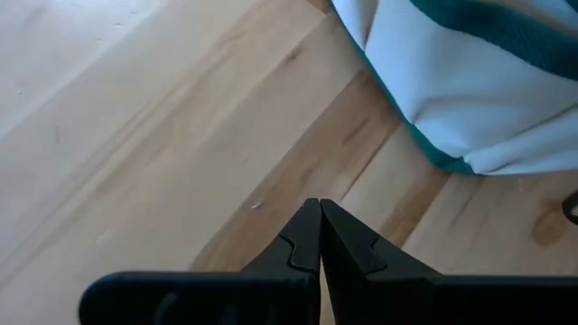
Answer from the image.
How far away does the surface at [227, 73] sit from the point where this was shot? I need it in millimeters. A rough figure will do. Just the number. 194
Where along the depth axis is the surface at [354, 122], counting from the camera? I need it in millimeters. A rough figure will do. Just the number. 191
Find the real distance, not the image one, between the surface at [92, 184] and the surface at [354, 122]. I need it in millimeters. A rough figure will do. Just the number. 164
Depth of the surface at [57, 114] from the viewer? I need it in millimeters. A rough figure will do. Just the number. 179
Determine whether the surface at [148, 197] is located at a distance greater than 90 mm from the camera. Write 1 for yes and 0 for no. 1
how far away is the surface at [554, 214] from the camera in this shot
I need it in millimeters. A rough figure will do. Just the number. 183
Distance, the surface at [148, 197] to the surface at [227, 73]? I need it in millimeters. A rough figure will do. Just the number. 93
